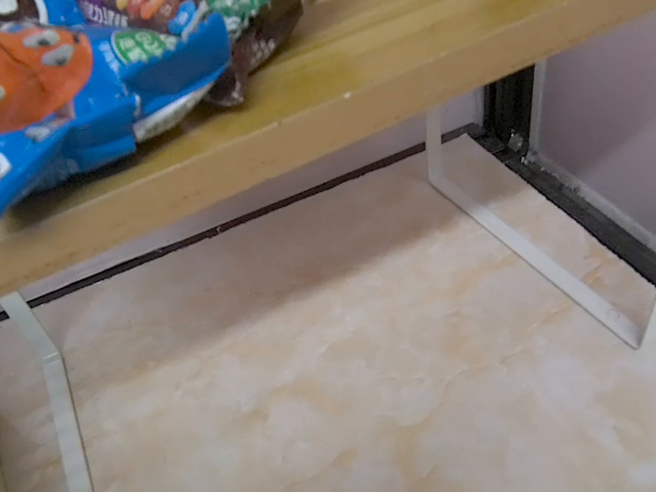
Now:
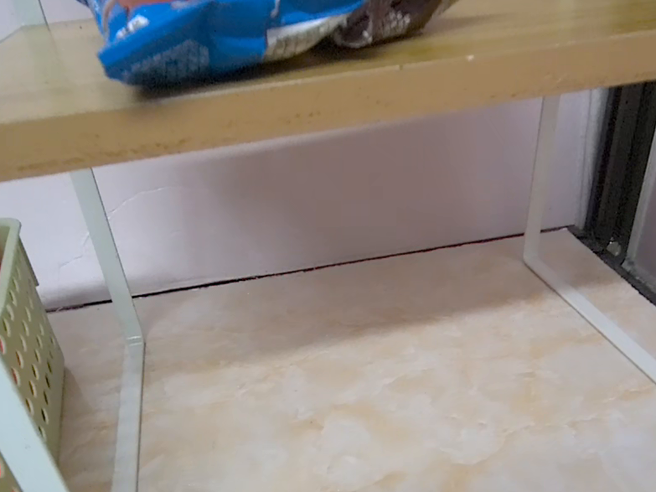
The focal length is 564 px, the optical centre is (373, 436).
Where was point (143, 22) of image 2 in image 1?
[3, 164]
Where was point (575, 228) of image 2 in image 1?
[475, 127]
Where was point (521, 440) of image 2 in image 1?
[458, 388]
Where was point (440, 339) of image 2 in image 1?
[362, 292]
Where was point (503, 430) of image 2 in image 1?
[440, 380]
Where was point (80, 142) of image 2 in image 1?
out of view
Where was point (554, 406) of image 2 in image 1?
[483, 344]
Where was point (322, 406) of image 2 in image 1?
[261, 392]
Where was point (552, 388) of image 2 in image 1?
[479, 325]
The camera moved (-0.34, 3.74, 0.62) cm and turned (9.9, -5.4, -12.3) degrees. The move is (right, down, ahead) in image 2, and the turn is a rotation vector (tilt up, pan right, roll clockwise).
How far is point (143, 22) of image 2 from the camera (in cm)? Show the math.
Match in image 1: (3, 164)
Lens distortion: small, but non-square pixels can throw off triangulation
Depth ~ 11.8 cm
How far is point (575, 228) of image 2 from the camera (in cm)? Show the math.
Match in image 1: (475, 127)
Lens distortion: small, but non-square pixels can throw off triangulation
Depth ~ 49.9 cm
